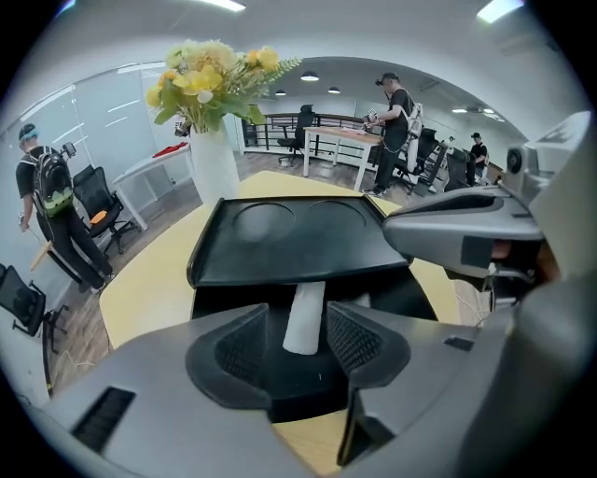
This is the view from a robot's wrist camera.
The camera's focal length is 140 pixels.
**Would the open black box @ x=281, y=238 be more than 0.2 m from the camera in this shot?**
no

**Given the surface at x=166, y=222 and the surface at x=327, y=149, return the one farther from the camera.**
the surface at x=327, y=149

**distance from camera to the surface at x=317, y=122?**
2.59 m

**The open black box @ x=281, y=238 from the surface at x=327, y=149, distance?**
3.50 m

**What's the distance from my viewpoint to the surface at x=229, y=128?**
2.91 m

